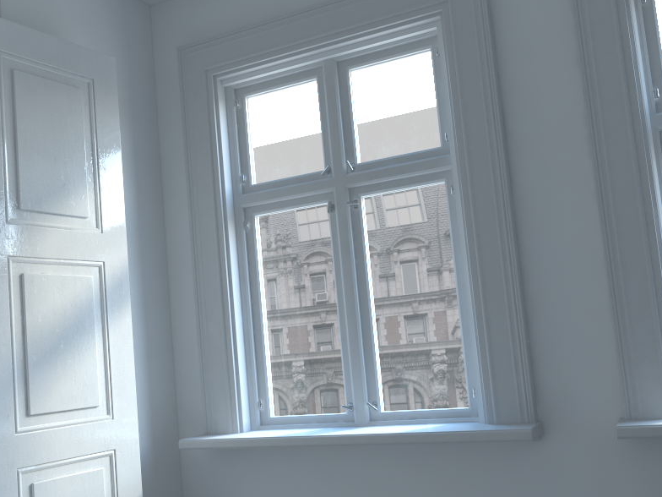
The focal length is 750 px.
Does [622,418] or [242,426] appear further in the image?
[242,426]

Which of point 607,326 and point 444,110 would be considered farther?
point 444,110

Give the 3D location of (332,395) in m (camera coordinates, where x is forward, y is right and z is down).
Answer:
(3.19, 0.01, 0.63)

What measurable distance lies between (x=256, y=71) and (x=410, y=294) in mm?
1225

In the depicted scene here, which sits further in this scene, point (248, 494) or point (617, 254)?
point (248, 494)

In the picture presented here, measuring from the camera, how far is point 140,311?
3269 mm

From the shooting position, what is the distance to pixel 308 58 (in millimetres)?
3284

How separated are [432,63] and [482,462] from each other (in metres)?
1.60

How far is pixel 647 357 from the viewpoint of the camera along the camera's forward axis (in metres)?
2.58

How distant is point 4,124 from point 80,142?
32 cm

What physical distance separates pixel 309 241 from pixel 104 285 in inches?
35.8

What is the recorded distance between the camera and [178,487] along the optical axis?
3.34m

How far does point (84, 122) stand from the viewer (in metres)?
2.91

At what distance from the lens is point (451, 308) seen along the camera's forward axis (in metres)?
3.01

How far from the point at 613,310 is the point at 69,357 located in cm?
194

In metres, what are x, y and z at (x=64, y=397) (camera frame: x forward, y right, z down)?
(2.63, -0.95, 0.53)

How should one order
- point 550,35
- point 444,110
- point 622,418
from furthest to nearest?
point 444,110, point 550,35, point 622,418

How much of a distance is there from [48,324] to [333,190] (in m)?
1.29

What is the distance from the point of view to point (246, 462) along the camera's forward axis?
3238 millimetres

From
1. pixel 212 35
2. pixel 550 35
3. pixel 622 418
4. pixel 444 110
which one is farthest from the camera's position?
pixel 212 35

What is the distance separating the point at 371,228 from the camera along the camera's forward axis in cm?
318

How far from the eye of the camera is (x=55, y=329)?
264cm

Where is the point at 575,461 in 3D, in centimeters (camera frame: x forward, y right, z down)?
(270, 88, 76)
